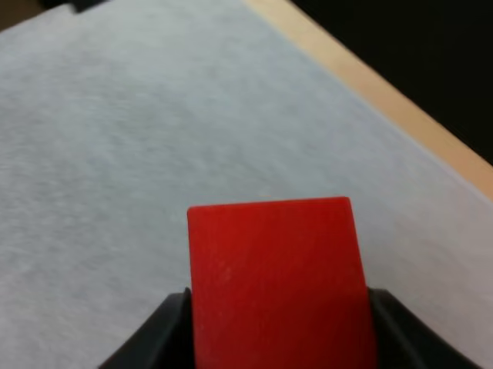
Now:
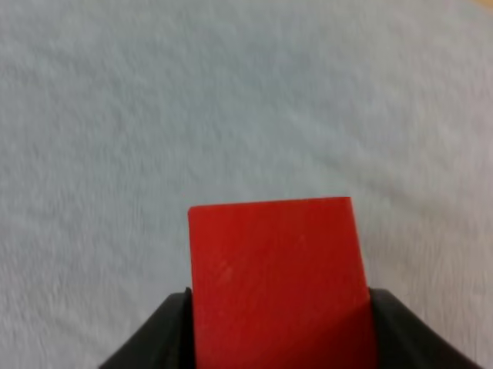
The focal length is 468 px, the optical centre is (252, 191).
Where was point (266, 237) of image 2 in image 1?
moved
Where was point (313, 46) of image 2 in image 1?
out of view
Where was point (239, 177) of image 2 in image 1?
out of view
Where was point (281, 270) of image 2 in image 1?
moved
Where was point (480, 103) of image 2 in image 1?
out of view
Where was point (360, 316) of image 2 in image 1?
on the gripper
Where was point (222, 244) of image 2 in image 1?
moved
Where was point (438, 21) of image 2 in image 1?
out of view
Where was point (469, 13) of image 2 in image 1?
out of view
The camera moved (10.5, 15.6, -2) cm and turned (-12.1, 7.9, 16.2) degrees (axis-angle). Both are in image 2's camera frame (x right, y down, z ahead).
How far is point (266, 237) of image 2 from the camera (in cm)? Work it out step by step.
Match in image 1: it moved, so can't triangulate
Depth ~ 11.3 cm
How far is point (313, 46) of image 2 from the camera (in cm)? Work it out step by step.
Match in image 1: out of view, so can't triangulate
Depth ~ 42.3 cm
